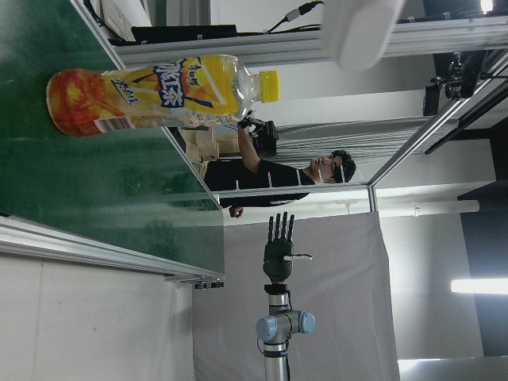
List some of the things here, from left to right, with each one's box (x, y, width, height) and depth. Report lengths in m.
- yellow iced tea bottle: [47, 55, 232, 81]; 0.334 m
- grey curtain: [193, 213, 206, 168]; 1.741 m

